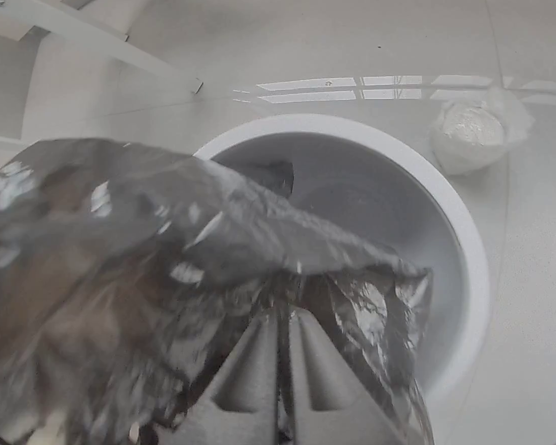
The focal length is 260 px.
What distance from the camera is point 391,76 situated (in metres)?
0.323

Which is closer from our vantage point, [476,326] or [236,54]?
[476,326]

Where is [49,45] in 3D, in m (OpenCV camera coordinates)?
(-0.976, -0.689, 0.704)

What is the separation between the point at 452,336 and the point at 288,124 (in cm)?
15.7

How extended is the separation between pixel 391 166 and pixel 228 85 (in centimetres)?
38.9

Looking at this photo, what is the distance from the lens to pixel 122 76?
52.4 centimetres

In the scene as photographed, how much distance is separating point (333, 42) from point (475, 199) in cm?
31.9

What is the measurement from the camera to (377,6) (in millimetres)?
309

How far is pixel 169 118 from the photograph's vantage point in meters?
0.475

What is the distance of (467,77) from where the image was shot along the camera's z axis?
28.3 centimetres

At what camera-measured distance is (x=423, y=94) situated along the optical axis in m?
0.311

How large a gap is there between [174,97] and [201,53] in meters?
0.105

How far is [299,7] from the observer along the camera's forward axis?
0.354 metres

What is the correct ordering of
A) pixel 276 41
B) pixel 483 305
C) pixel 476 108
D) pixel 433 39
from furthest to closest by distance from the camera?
pixel 276 41 → pixel 433 39 → pixel 476 108 → pixel 483 305

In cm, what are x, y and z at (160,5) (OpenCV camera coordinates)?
(-29.5, -51.8, 46.7)

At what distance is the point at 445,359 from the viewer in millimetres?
132

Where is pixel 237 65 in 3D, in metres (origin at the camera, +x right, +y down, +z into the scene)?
(-0.074, -0.278, 0.410)

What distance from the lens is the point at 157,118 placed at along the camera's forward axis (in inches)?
19.19

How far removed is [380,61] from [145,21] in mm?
585

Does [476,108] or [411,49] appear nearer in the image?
[476,108]

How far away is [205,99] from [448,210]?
450mm

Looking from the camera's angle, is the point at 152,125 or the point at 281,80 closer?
the point at 281,80

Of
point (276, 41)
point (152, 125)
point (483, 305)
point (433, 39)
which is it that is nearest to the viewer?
point (483, 305)
